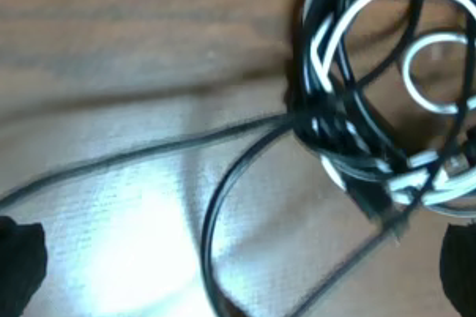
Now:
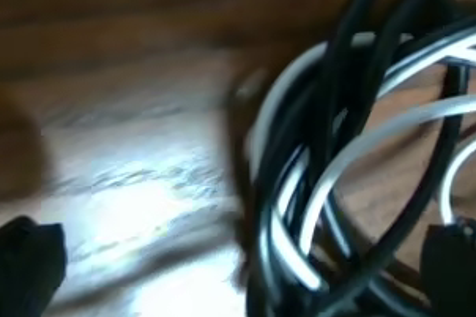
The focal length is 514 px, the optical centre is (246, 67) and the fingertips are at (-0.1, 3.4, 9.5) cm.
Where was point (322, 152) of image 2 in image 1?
[339, 16]
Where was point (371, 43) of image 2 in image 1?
out of view
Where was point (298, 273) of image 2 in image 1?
[321, 81]
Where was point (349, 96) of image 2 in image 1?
out of view
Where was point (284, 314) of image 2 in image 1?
[312, 101]
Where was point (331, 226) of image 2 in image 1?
[340, 64]
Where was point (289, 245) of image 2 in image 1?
[318, 63]
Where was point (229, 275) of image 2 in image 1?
[279, 95]
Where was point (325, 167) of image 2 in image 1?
[340, 19]
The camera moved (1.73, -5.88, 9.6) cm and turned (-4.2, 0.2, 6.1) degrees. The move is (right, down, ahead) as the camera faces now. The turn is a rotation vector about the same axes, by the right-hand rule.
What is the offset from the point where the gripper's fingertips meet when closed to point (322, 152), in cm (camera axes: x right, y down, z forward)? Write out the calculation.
Match in image 1: (339, 16)
Lens distortion: small
Corrected for the turn = (339, 16) rotated by (4.2, -0.2, -6.1) degrees = (330, -32)
Shift in y = -32 - 152 = -184 px
Pixels from centre = -32 - 67 = -99 px
Depth = (focal length * move down - pixels from centre * move ahead) / shift = (514 * (-5.88) - (-99) * 9.6) / (-184) = (-3022.32 - (-950.4)) / (-184) = -2071.92 / (-184) = 11.3 cm
Right of the camera = (x - centre x) * depth / focal length = (322 - 246) * 11.3 / 514 = 1.7 cm
Down from the camera = (y - centre y) * depth / focal length = (152 - 67) * 11.3 / 514 = 1.9 cm
From the fingertips = (right, down, depth) - fingertips = (1.7, 1.9, 11.3) - (-0.1, 3.4, 9.5) = (1.8, -1.5, 1.8) cm
Between the fingers? no
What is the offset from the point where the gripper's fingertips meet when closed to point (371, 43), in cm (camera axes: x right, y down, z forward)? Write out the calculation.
Match in image 1: out of view, so can't triangulate
Depth ≈ 11.6 cm
Right of the camera = (x - centre x) * depth / focal length = (371 - 246) * 11.6 / 514 = 2.8 cm
Down from the camera = (y - centre y) * depth / focal length = (43 - 67) * 11.6 / 514 = -0.5 cm
From the fingertips = (right, down, depth) - fingertips = (2.8, -0.5, 11.6) - (-0.1, 3.4, 9.5) = (2.9, -3.9, 2.1) cm
Between the fingers? no
